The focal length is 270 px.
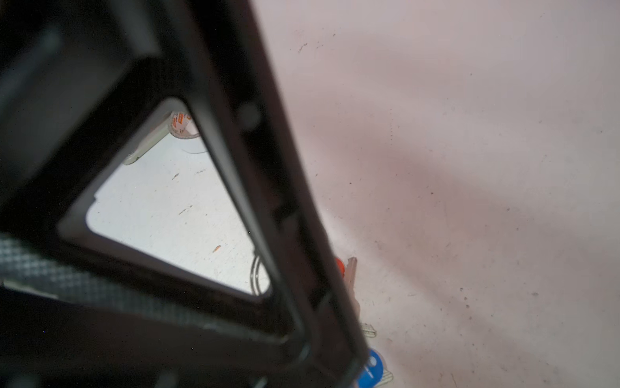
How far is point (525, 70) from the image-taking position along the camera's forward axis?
319 mm

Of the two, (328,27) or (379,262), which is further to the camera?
(328,27)

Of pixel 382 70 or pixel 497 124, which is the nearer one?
pixel 497 124

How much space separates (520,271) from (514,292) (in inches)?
0.65

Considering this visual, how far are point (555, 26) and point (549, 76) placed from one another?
0.083 m

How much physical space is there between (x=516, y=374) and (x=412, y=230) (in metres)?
0.104

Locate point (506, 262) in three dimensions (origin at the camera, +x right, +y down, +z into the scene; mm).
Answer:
(142, 48, 218)

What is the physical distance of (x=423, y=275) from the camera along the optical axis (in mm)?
218

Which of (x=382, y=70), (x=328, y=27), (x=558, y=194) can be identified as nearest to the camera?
(x=558, y=194)

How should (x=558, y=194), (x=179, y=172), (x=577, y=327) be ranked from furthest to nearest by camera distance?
1. (x=179, y=172)
2. (x=558, y=194)
3. (x=577, y=327)

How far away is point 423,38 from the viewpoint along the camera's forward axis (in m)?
0.379

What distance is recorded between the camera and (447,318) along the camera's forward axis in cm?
20.1

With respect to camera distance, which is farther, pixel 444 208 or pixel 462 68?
pixel 462 68

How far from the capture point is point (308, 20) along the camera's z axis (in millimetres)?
459

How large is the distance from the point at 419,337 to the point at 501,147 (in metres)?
0.180

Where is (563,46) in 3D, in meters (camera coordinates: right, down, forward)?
(0.260, -0.142, 0.329)

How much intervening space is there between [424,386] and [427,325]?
0.036 m

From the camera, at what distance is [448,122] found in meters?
0.297

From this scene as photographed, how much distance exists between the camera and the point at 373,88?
13.51 inches

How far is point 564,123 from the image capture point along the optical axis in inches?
10.91

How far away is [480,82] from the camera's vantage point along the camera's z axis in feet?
1.049

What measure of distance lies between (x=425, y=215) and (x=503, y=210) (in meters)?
0.057

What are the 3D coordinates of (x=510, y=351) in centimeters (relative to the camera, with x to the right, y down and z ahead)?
(12.7, 9.6, 18.8)
